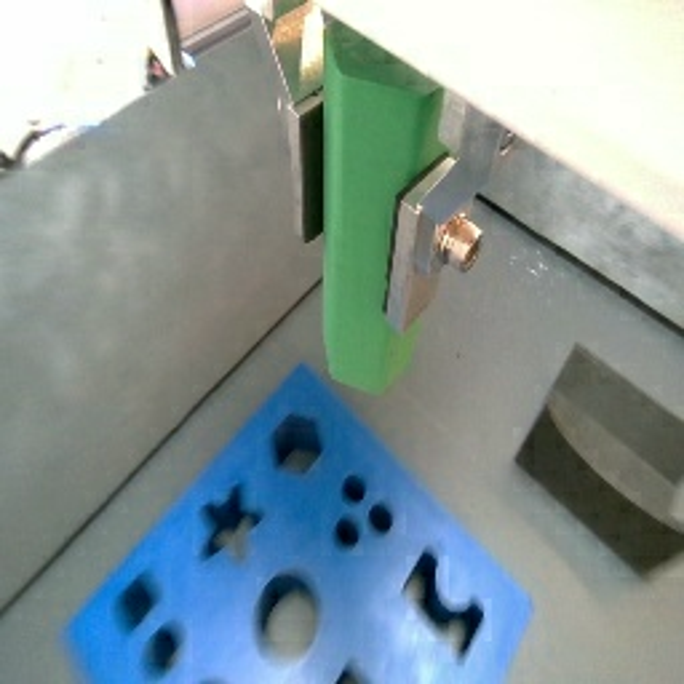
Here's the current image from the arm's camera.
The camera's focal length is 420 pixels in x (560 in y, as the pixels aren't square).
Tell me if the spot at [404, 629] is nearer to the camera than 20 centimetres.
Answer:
no
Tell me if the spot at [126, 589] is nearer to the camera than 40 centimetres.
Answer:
yes
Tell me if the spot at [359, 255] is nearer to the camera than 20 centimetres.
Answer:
yes
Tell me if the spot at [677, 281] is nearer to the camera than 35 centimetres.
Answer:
no
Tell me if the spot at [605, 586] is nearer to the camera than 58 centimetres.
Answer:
yes
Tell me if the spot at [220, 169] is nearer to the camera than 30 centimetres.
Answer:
no
